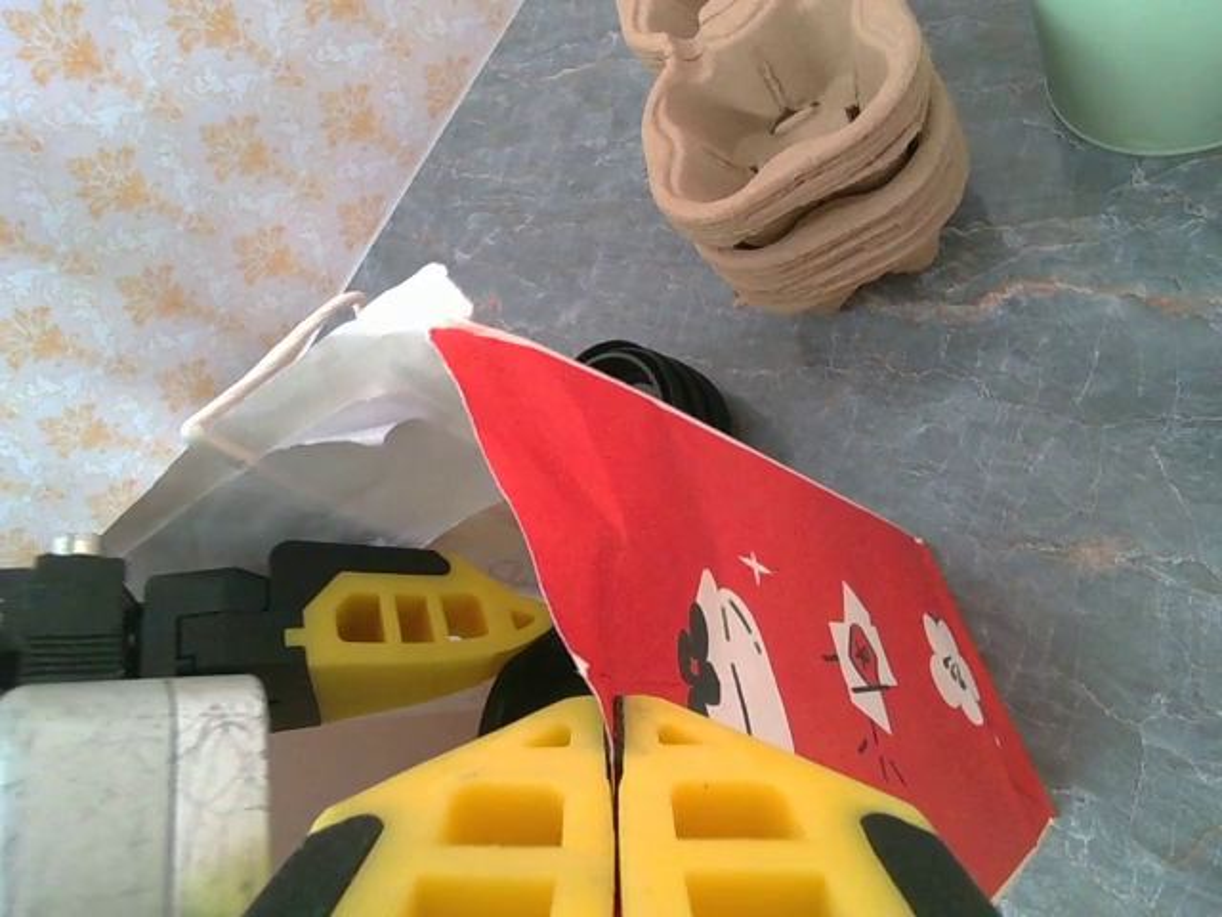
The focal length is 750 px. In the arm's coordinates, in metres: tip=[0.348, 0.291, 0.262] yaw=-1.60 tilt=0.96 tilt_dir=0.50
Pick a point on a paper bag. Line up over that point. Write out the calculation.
Paper bag: at (715, 583)
Going straight down, the gripper lands at: (724, 728)
Offset right in the image: about -0.003 m
Offset up in the image: about 0.023 m
Image right, in the arm's axes = (cos(yaw), sin(yaw)) = (cos(-1.60), sin(-1.60)) = (-0.029, -1.000)
Image up, in the arm's axes = (-sin(yaw), cos(yaw)) = (1.000, -0.029)
Move = offset right * image right + offset up * image up = -0.003 * (-0.029, -1.000) + 0.023 * (1.000, -0.029) = (0.023, 0.002) m
Target = tip + move = (0.348, 0.291) + (0.023, 0.002) = (0.371, 0.293) m
Distance to move = sqrt(0.023^2 + 0.002^2) = 0.023 m
Lined up to begin with (within 0.02 m)? 0.023 >= 0.02, so no
